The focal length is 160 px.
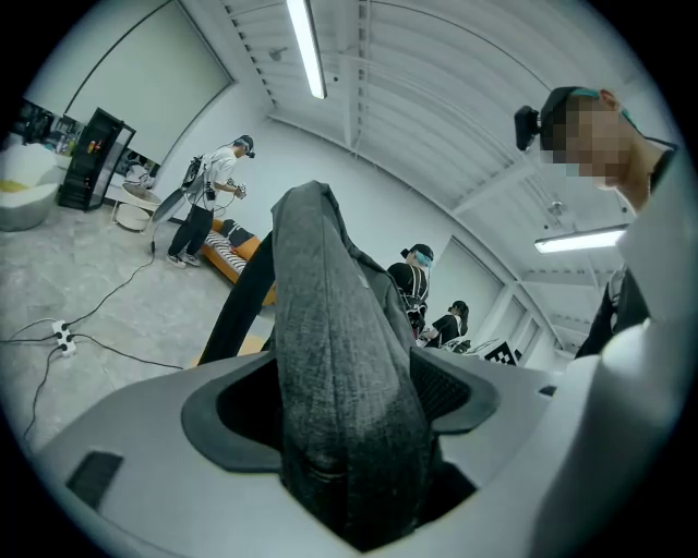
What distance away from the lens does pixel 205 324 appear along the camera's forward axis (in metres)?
1.084

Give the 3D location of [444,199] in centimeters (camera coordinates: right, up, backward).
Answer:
(140.3, 112.3, -208.1)

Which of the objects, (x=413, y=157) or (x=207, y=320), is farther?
(x=413, y=157)

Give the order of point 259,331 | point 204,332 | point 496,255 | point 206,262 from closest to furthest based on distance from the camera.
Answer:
point 204,332
point 259,331
point 206,262
point 496,255

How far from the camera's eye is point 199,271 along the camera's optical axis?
60.59 inches

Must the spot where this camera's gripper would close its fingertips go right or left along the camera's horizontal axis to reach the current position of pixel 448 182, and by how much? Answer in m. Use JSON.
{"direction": "right", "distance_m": 1.322}

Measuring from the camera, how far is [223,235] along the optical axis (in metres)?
2.115

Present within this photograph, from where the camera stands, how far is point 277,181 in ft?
7.233

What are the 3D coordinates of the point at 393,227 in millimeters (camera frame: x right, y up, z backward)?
(638, 705, -2246)

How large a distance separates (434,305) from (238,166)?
3.944m

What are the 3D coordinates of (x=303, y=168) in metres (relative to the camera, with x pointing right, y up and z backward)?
(-0.680, 1.655, -2.202)

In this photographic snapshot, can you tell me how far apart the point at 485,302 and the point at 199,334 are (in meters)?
3.864

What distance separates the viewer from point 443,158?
1.524 metres

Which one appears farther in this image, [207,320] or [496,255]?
[496,255]

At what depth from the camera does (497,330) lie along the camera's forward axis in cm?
246.4

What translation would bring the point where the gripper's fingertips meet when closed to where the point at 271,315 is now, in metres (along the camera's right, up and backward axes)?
(-0.963, -0.429, -1.788)

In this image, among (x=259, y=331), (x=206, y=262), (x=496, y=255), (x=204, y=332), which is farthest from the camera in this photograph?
(x=496, y=255)

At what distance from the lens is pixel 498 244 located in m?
2.096

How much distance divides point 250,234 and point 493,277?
4.050 meters

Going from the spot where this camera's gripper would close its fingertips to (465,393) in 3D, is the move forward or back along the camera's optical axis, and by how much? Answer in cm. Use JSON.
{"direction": "back", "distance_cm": 5.7}

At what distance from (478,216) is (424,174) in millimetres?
982

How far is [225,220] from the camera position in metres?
2.159

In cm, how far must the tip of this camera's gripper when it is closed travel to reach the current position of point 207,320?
161.0

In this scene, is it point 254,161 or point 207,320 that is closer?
point 207,320

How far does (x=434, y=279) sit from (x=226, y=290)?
281.6 centimetres

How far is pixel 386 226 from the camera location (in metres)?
2.244

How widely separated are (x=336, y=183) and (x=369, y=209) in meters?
0.625
